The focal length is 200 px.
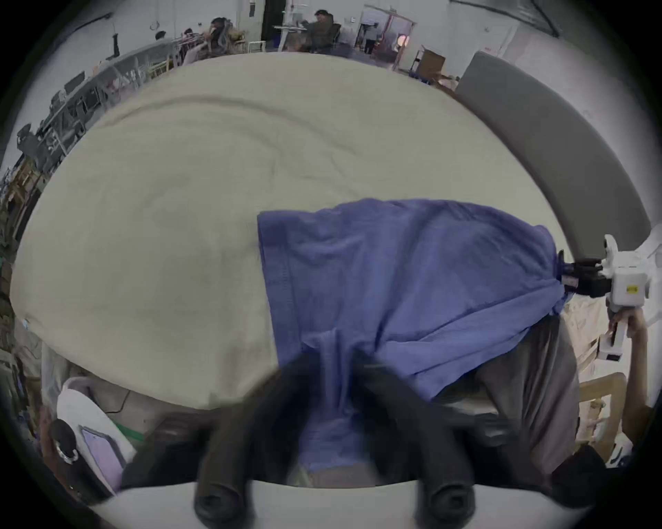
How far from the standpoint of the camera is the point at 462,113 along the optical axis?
56.6 centimetres
